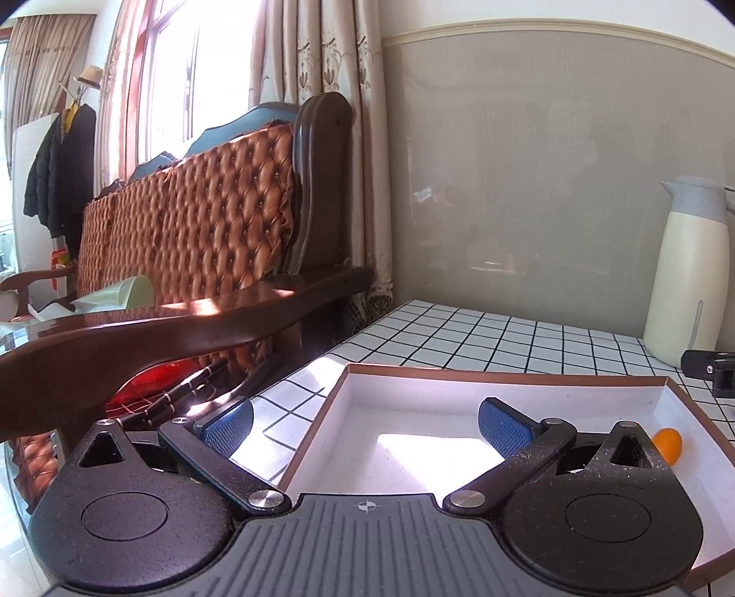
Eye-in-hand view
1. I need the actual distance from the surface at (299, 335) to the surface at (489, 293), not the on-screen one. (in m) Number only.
0.343
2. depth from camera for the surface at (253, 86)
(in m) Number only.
0.634
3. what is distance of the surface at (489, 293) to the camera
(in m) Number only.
0.602
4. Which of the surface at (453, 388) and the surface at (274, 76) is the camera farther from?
surface at (274, 76)
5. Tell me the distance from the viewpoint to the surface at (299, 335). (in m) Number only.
0.527
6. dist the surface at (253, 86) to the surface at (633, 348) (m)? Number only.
0.915
